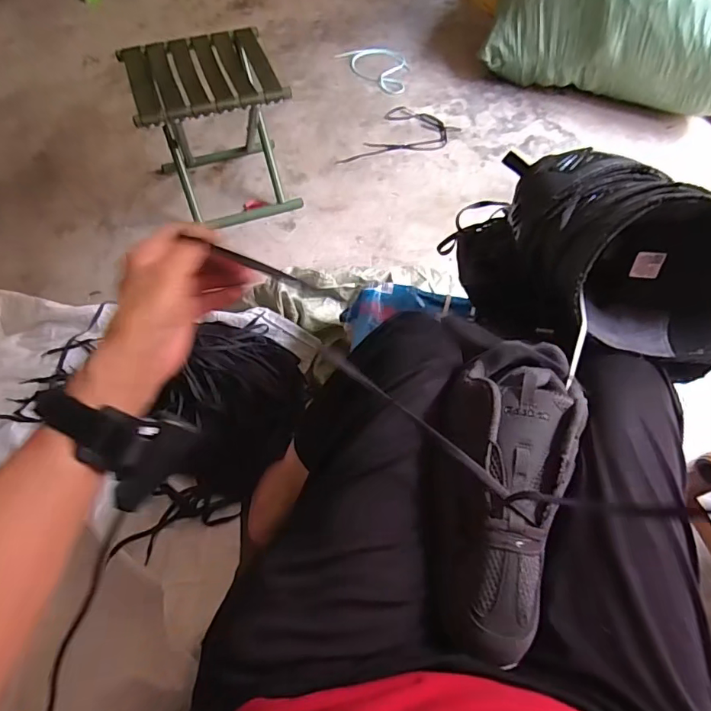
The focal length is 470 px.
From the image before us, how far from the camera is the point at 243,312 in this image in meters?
0.900

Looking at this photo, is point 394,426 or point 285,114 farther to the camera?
point 285,114

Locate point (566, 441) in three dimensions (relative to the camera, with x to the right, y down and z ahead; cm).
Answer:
(16.2, 6.6, 36.1)

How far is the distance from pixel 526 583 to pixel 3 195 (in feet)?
4.877

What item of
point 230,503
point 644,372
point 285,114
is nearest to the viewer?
point 644,372

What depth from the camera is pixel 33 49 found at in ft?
5.024

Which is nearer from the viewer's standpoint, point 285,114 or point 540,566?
point 540,566

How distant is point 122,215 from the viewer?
46.97 inches

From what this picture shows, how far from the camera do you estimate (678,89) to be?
1.288 meters

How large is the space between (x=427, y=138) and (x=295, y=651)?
134.0 cm

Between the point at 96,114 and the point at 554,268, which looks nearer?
the point at 554,268

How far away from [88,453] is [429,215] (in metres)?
1.042

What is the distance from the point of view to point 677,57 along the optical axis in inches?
48.38

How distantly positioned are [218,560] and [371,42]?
1.629 m

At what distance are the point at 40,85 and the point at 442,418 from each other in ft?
5.613

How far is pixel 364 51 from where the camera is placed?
1.539m

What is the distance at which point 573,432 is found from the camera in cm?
36.2

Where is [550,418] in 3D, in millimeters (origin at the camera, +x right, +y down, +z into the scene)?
(154, 50, 373)

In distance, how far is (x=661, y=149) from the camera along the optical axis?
1.421 m

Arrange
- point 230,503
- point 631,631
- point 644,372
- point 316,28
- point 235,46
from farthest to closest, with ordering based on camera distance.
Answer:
1. point 316,28
2. point 235,46
3. point 230,503
4. point 644,372
5. point 631,631

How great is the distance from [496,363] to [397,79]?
1394 millimetres

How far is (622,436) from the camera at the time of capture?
0.395 meters

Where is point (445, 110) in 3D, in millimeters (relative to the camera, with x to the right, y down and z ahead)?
(273, -741, 1426)
